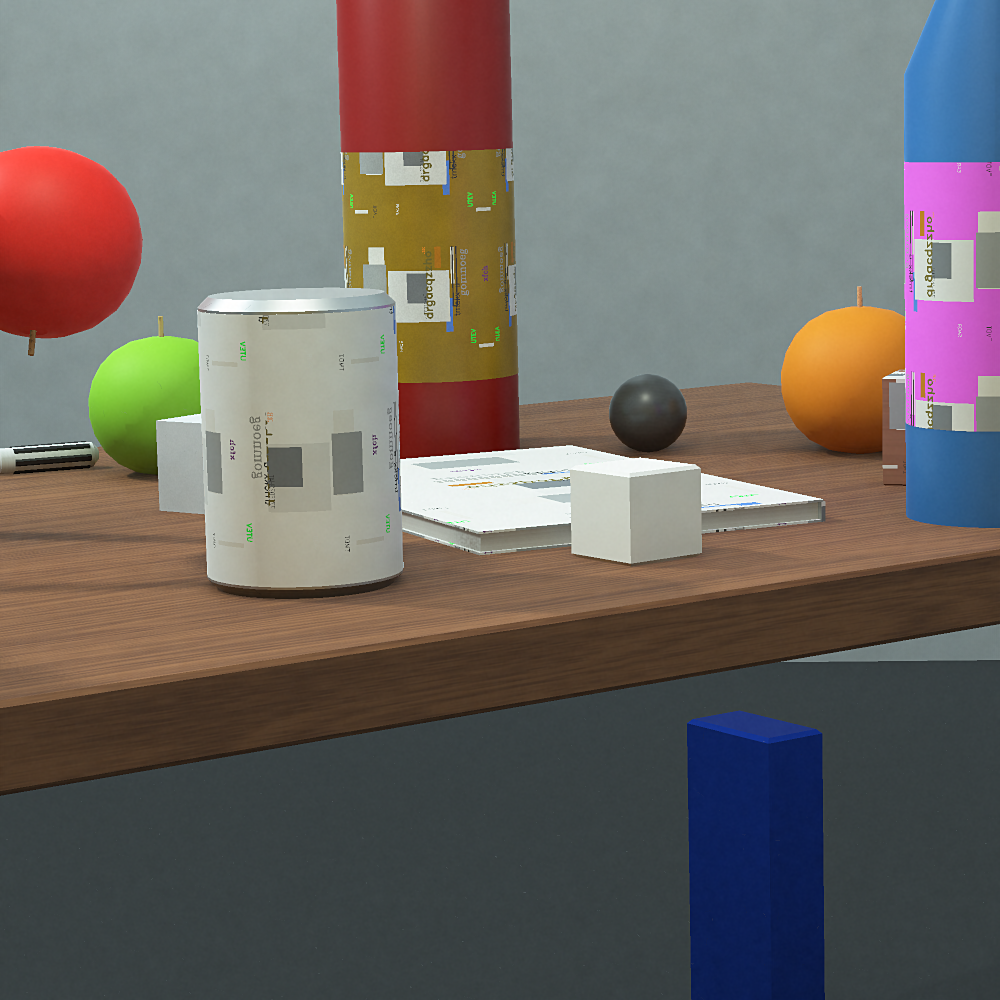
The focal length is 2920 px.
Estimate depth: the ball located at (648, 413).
1.47 m
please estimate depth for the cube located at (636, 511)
1.13 m
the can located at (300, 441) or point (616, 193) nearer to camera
the can located at (300, 441)
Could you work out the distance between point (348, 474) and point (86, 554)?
0.17 m
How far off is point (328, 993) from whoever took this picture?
3.00 m
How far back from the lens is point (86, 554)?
1.20 m
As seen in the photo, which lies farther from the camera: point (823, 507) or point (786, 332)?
point (786, 332)
